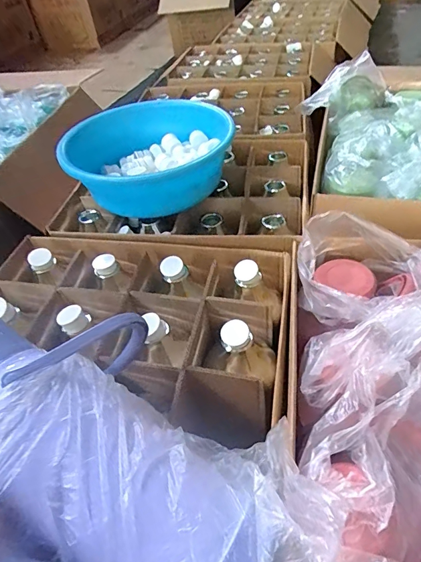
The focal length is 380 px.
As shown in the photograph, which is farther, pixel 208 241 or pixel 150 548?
pixel 208 241

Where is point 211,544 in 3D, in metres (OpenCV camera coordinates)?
(0.001, 0.231, 0.327)

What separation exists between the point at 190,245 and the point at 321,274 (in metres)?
0.298

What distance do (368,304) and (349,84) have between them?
84.8cm

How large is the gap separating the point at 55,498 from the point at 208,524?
0.452 ft

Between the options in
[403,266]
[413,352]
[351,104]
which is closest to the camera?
[413,352]

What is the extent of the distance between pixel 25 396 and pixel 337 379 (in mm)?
349

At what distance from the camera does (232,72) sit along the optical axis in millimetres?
1536

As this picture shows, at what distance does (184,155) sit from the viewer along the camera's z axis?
2.942 ft

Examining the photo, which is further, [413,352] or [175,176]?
[175,176]

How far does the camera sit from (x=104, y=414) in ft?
1.245

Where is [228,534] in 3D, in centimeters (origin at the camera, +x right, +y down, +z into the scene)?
(1.7, 23.0, 33.6)

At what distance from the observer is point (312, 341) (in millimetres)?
524

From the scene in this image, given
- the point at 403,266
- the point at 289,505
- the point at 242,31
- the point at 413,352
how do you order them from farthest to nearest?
the point at 242,31 → the point at 403,266 → the point at 413,352 → the point at 289,505

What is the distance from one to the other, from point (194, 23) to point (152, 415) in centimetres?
270.8

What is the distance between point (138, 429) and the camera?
1.255 ft

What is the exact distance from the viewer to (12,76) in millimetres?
1527

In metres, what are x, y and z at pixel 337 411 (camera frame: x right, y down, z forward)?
(0.144, 0.147, 0.417)

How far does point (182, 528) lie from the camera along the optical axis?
0.328 m

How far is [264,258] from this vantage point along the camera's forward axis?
0.772 metres

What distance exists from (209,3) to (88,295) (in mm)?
2265

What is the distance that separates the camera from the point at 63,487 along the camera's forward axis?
1.110ft

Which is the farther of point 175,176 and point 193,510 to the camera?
point 175,176
